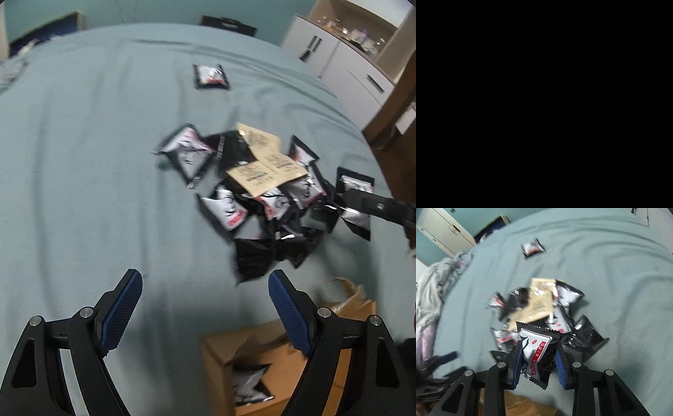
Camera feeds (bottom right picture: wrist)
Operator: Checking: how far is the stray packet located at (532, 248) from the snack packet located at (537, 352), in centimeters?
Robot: Just about 30.2 cm.
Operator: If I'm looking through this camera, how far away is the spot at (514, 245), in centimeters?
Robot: About 39.5 cm from the camera.
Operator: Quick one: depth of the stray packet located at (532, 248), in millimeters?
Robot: The stray packet located at (532, 248) sits about 298 mm away.
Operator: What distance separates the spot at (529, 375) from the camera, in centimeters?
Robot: Estimated at 10.3 cm.
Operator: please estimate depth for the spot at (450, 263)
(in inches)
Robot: The camera is 21.4 in from the spot at (450, 263).
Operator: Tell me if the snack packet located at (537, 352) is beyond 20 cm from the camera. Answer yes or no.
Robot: No.
